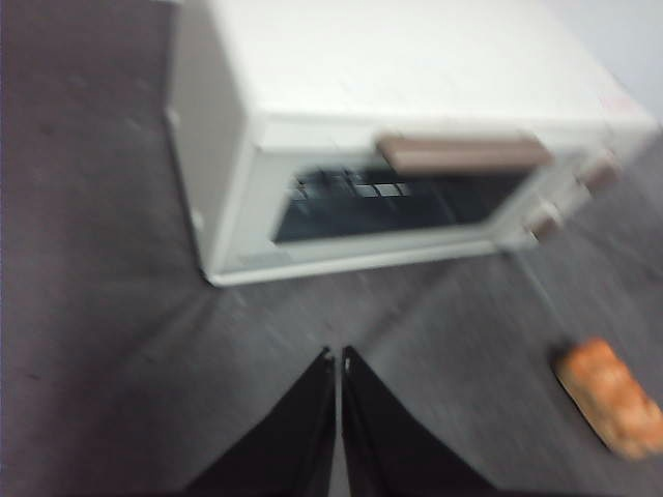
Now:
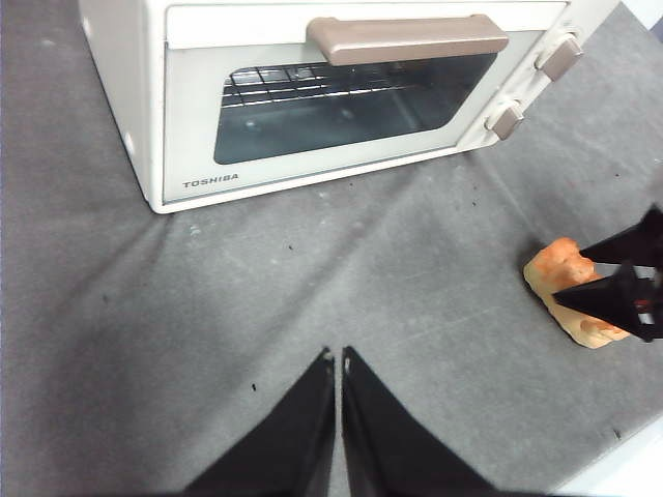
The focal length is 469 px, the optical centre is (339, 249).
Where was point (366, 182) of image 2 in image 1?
[406, 272]
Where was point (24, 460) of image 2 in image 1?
out of view
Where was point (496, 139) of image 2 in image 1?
[531, 236]
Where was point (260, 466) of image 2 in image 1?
on the gripper
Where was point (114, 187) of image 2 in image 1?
[172, 256]
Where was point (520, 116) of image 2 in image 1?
[556, 219]
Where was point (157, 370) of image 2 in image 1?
[191, 438]
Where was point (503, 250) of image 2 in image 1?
[537, 347]
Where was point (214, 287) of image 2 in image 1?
[253, 359]
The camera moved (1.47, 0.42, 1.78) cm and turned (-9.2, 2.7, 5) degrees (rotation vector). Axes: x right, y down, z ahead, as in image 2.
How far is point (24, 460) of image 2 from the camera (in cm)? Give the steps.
Match in image 1: out of view, so can't triangulate
Estimated depth: about 27.1 cm
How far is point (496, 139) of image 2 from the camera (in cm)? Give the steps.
Match in image 1: (531, 236)
Lens distortion: small
Without the rotation = (531, 236) rotated by (9.2, -2.7, -5) degrees = (504, 145)
Disparity in x = 504 - 496 = 8 px, too small to triangulate
Estimated depth: about 50.5 cm
